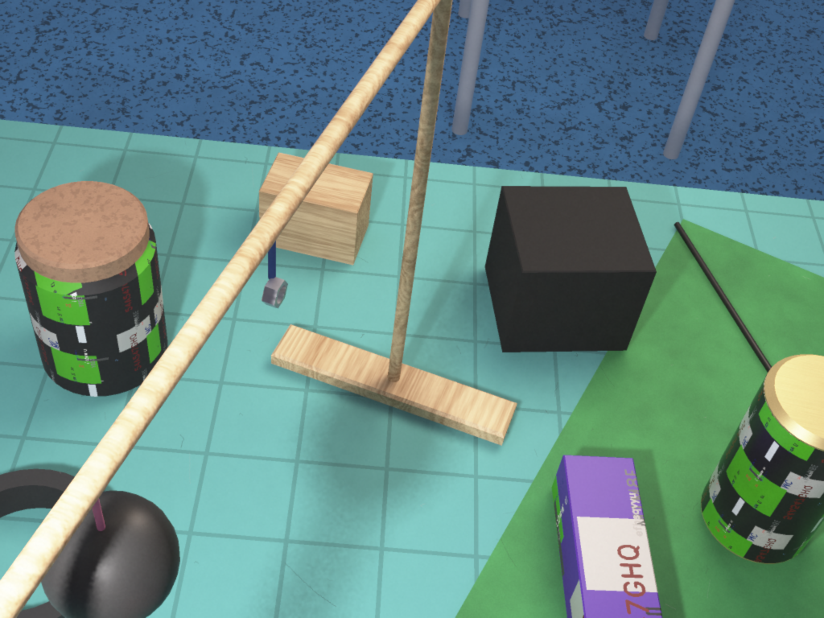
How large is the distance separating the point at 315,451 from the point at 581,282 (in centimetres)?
19.9

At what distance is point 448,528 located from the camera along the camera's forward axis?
24.33 inches

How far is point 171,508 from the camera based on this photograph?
609mm

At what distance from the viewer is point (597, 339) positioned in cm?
71.2

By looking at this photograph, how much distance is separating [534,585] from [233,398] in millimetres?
221

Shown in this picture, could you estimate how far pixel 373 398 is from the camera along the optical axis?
67.3cm

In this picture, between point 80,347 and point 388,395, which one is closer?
point 80,347

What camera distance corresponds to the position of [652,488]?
64.9 cm

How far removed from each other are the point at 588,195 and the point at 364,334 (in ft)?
0.590

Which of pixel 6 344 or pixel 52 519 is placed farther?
pixel 6 344

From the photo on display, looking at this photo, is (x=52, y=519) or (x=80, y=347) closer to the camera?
(x=52, y=519)

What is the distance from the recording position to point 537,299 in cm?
67.5

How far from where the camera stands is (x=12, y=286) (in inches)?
28.05

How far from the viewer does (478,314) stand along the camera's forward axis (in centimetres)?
73.7

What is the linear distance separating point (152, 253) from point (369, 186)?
19.2 centimetres

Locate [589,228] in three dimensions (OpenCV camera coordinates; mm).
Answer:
(117, -53, 687)

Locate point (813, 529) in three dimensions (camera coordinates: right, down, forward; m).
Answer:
(0.228, 0.125, 0.594)
